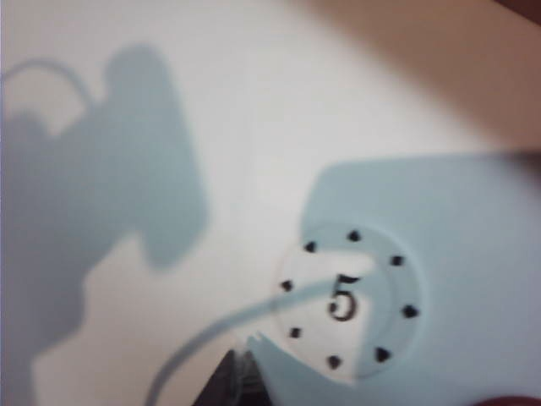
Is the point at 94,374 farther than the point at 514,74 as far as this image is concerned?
Yes

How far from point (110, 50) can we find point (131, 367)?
0.121m

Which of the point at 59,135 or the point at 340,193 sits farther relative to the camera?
the point at 59,135

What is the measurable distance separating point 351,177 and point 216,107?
0.175 ft

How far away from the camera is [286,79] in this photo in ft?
0.400

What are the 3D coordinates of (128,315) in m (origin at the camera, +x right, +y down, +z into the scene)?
(-0.050, 0.038, 0.131)

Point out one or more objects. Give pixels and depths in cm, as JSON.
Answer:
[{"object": "white chip", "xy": [348, 296], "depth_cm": 10.3}]

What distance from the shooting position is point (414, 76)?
0.105 meters

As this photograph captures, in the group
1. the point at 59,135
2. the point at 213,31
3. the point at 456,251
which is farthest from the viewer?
the point at 59,135

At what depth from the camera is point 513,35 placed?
0.097 metres

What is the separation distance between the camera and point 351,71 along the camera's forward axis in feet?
0.371

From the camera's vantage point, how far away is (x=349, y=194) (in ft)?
0.352

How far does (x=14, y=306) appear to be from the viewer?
0.154m

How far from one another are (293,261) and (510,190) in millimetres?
58

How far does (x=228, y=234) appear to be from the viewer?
121 mm

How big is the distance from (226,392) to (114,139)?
105mm

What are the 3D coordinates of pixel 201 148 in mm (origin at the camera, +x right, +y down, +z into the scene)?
(-25, -18, 131)

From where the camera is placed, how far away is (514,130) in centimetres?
9.3
